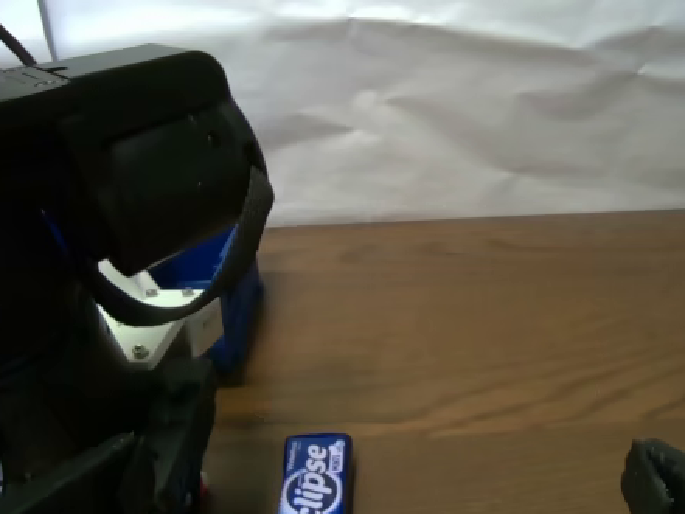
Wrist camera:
fingertips to the blue candy pack at (314,502), forward component along the approach axis only, in centimetres? A rough figure will do.
10 centimeters

Looking at the wrist camera feed, what's the up/down separation between the blue candy pack at (314,502) and the gripper's pointing line, in centimetres? A rough figure will do.
down: 15 centimeters

The blue candy pack at (314,502), left or right of the fingertips, and how much, in centimetres? A rough figure will do.
left: 4 centimeters

